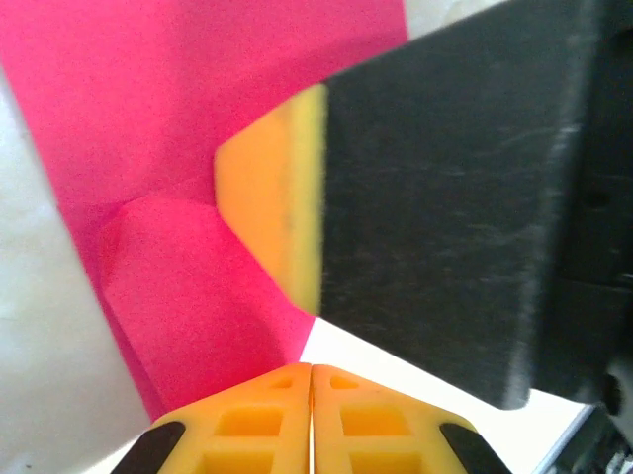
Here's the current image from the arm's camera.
<question>whats closer to the camera the spot at column 577, row 451 or the spot at column 208, row 221</question>
<answer>The spot at column 208, row 221 is closest.</answer>
<question>distance camera the paper at pixel column 178, row 148
(Unit: inches)</question>
<answer>3.3 in from the camera.</answer>
<question>Okay, the spot at column 413, row 199 versus the spot at column 217, row 166: which one's closer to the camera?</question>
<answer>The spot at column 413, row 199 is nearer the lens.</answer>
<question>Compute the depth of the spot at column 243, row 60 in camera coordinates. (Unit: inches)</question>
<answer>About 3.4 in from the camera.</answer>
<question>How far from the camera would you say the spot at column 29, row 22 is in inches?</question>
<answer>Depth: 2.6 in.</answer>
<question>What's the range from the camera to the spot at column 106, row 378 in inches?</question>
<answer>About 3.3 in.</answer>
